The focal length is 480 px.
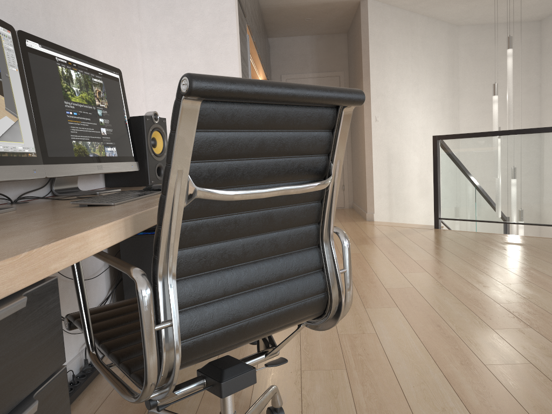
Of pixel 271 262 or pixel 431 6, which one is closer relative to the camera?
pixel 271 262

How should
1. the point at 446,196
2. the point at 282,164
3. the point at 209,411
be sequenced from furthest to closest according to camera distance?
1. the point at 446,196
2. the point at 209,411
3. the point at 282,164

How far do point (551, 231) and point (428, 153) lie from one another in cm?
228

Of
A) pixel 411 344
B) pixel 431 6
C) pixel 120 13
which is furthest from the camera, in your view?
pixel 431 6

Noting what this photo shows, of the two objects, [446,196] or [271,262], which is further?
[446,196]

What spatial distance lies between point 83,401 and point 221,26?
2205 mm

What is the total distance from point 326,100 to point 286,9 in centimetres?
552

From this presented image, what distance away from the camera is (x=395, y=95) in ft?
20.4

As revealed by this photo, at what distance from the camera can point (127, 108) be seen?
85.5 inches

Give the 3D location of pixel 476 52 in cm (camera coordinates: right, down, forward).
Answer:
(305, -235, 727)

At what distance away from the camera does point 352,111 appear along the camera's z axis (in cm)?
109

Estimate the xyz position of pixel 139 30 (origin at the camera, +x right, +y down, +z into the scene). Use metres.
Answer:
(-0.84, -1.09, 2.96)

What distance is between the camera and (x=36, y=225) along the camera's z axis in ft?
2.87

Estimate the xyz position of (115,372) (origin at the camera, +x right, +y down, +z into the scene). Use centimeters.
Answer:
(-67, 69, 198)

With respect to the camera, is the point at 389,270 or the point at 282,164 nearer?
the point at 282,164

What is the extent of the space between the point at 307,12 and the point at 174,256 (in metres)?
5.93

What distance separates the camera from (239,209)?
0.98 meters

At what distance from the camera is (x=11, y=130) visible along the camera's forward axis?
1324 mm

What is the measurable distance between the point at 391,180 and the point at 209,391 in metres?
5.39

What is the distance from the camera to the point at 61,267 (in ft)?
2.19

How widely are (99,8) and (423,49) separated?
17.4ft

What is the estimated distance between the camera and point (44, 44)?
1.60 m

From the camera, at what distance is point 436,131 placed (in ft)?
22.8
